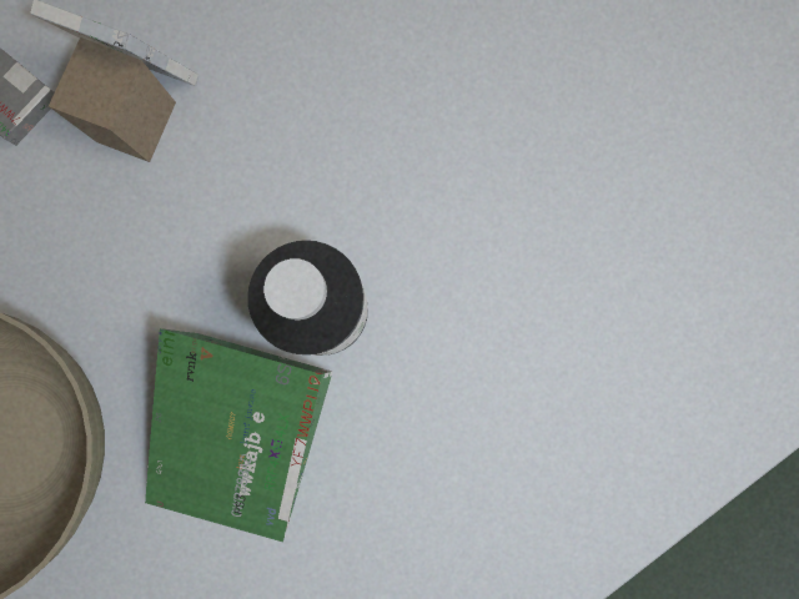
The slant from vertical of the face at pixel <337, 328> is 36 degrees.
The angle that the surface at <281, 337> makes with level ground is 54 degrees.
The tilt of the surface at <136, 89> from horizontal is 89 degrees.
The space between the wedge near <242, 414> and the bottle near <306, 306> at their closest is 0.3 inches.
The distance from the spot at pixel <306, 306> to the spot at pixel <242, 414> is 4.6 inches.
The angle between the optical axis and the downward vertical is 6 degrees.
